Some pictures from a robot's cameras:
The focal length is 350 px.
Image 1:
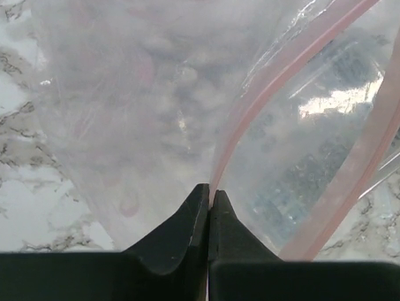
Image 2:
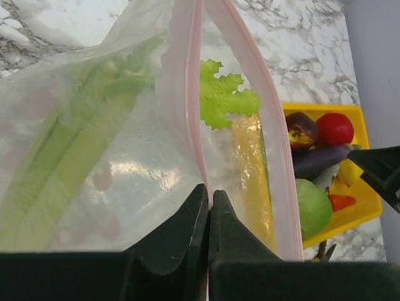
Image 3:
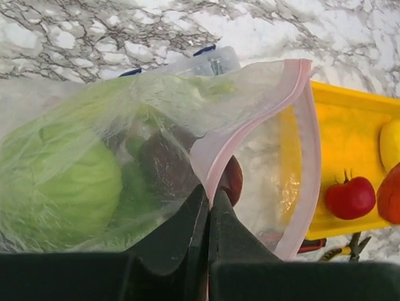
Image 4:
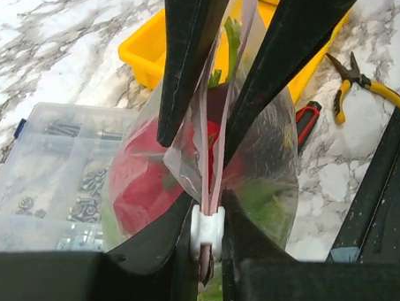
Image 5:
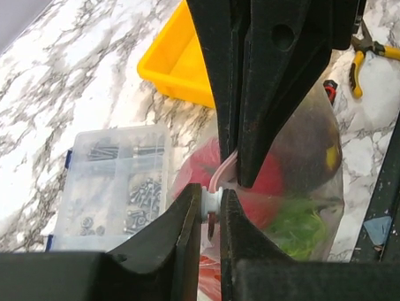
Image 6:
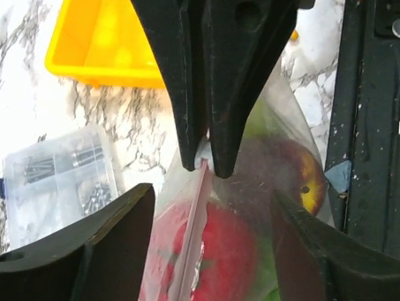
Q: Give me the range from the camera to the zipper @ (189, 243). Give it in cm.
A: 13.6
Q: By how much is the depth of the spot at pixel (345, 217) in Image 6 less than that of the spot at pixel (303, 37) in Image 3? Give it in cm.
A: 24.7
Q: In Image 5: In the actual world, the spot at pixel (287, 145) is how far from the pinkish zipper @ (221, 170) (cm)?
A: 9.8
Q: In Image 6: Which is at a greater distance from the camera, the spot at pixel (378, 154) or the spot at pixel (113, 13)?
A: spot at pixel (113, 13)
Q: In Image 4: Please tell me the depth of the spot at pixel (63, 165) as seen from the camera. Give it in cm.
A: 43.4
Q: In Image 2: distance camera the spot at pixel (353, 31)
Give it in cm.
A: 94.0
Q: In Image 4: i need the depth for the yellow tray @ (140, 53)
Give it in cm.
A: 50.5
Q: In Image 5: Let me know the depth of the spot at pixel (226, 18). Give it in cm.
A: 11.9
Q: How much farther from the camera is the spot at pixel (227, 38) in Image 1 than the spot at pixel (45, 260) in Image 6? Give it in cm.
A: 30.4
